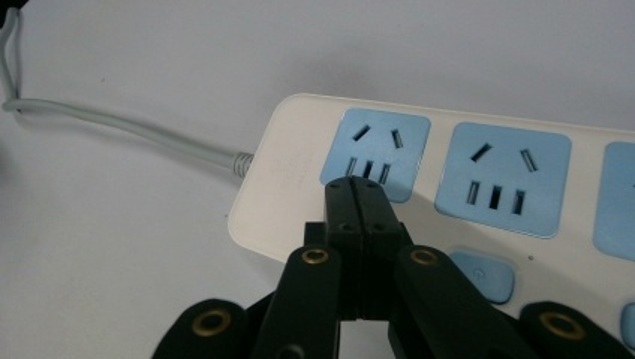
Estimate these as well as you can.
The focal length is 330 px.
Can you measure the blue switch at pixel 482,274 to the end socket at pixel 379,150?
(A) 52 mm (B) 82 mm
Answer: (A) 52 mm
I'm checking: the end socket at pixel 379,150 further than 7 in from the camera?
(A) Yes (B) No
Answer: (B) No
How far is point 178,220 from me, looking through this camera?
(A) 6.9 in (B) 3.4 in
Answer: (A) 6.9 in
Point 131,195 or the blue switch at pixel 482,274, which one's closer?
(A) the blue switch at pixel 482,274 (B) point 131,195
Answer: (A) the blue switch at pixel 482,274
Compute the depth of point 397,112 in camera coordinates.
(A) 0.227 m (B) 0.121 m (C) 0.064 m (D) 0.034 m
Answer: (B) 0.121 m
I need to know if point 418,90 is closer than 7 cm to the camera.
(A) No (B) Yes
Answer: (A) No
